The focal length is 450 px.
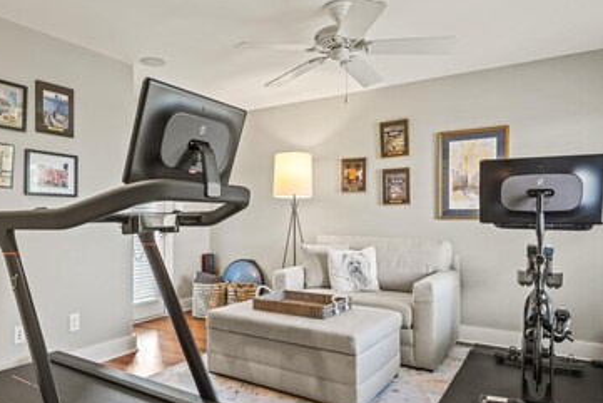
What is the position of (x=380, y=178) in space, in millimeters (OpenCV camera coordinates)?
(764, -220, 4749)

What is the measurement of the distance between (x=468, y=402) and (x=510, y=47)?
264 cm

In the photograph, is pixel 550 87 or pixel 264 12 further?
pixel 550 87

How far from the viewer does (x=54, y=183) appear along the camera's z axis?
3088mm

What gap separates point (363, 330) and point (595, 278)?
7.45 feet

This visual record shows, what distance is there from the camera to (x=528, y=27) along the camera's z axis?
3.40 m

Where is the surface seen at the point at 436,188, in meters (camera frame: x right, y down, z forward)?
(1.24, -0.11, 4.45)

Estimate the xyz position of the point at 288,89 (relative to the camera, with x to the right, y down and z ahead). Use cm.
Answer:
(-17, -114, 472)

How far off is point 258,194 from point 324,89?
1.53m

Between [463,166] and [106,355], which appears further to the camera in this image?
[463,166]

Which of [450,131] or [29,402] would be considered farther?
[450,131]

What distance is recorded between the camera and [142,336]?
4078 millimetres

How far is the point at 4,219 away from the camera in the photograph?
1.76 meters

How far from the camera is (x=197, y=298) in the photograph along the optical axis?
4.93m

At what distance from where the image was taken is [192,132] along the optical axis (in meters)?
1.55

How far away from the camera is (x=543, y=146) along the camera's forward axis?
4.08 m

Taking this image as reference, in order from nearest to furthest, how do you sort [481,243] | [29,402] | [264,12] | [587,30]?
[29,402] → [264,12] → [587,30] → [481,243]

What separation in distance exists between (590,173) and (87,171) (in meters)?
3.34

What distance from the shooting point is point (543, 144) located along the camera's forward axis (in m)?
4.08

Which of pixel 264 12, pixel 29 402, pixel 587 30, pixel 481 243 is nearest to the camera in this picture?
pixel 29 402

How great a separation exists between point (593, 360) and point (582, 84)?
2170 millimetres

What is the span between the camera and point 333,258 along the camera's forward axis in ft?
13.4

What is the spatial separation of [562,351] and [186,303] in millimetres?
3902
